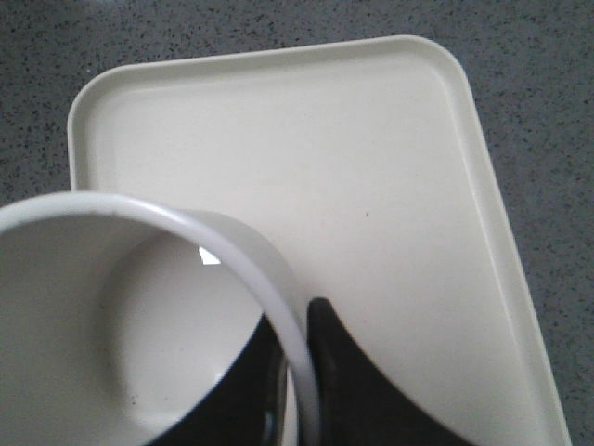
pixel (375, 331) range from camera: 236 millimetres
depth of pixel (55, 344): 154 millimetres
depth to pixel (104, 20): 270 millimetres
